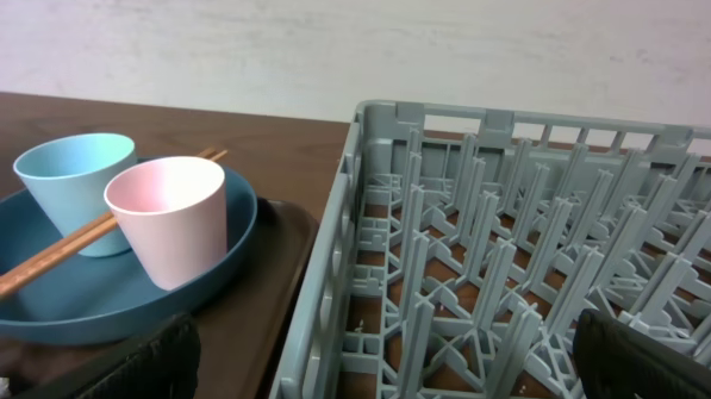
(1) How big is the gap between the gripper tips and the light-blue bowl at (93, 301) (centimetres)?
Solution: Distance is 28.2 centimetres.
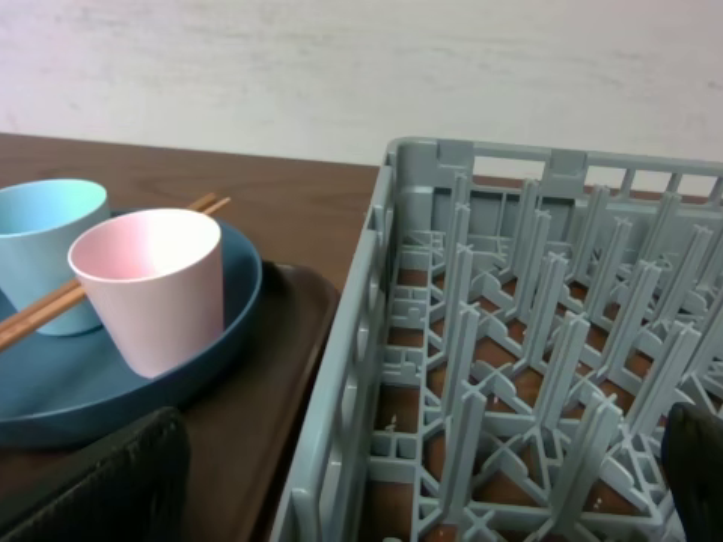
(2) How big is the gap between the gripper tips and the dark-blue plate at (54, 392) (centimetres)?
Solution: Distance is 28.3 centimetres.
